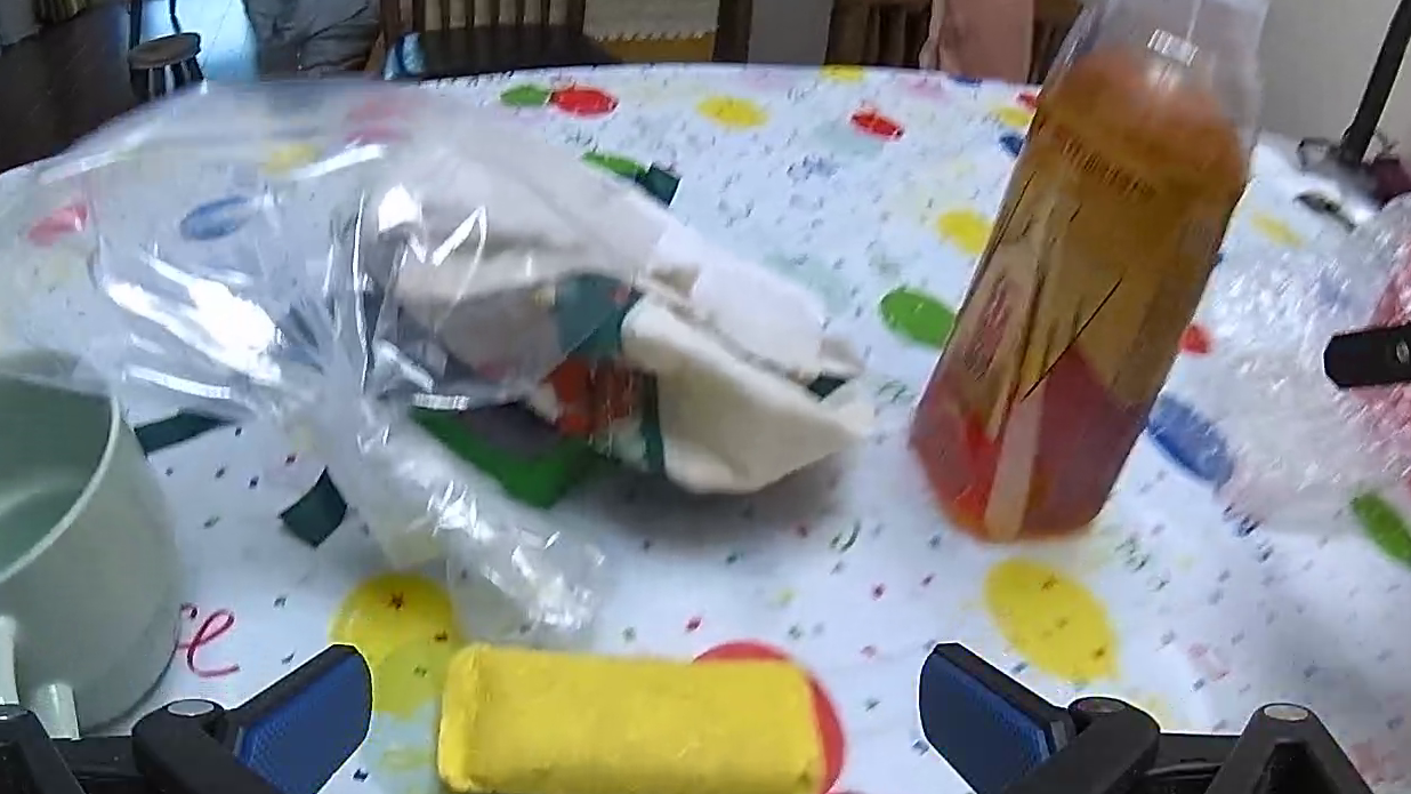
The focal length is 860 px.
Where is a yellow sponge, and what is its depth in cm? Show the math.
Position in the image: (628, 745)
Opposite edges: (441, 720), (820, 740)
Size in the image = sqrt((820 - 441)^2 + (740 - 720)^2) = 380 px
Real size ≈ 9.0 cm
Depth = focal length * real size / size in the image = 860 * 9.0 / 380 = 20.4 cm
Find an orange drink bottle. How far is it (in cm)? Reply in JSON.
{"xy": [1079, 305], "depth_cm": 21.2}
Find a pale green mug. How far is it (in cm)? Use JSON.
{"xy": [11, 534], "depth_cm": 20.8}
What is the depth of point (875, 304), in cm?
36.6
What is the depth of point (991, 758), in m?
0.105
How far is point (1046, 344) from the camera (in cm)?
22.3
